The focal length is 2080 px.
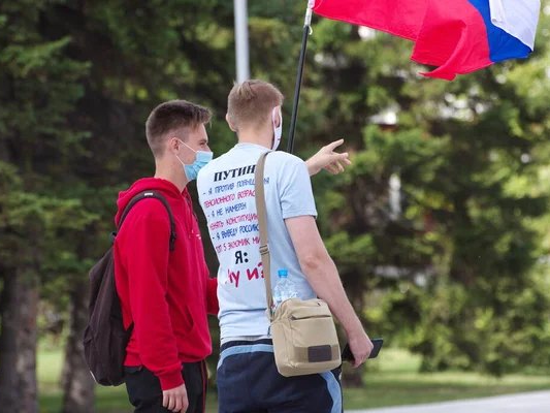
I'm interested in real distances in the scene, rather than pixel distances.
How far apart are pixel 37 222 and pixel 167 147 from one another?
47.0 feet

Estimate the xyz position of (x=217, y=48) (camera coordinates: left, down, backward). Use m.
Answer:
(0.81, -2.22, -29.09)

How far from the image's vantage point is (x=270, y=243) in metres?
6.57

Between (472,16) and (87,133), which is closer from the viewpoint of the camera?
(472,16)

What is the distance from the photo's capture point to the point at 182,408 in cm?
738

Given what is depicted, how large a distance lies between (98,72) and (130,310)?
19.9m

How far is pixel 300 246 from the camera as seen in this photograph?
21.1 feet

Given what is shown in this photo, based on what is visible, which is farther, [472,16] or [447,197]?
[447,197]

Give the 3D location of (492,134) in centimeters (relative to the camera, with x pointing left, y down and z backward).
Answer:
(-429, -141, -4087)

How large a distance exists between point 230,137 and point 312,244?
61.0 feet

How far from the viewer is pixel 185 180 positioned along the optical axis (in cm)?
797

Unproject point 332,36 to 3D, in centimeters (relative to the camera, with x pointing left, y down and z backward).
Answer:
(-101, -297, -3636)

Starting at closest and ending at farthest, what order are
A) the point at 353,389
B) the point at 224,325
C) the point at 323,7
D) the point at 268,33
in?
the point at 224,325, the point at 323,7, the point at 268,33, the point at 353,389

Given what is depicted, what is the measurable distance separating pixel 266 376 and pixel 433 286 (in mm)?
35310

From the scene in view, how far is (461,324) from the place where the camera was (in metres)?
42.4

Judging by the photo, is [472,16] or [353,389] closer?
[472,16]

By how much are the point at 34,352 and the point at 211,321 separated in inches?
93.9

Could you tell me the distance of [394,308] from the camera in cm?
4172

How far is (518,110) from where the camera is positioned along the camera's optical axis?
4139cm

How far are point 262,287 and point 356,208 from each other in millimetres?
34473

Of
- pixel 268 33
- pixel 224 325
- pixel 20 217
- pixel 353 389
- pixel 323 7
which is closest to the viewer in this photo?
pixel 224 325

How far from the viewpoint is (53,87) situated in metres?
22.8

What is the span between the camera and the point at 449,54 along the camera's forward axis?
10.4 metres
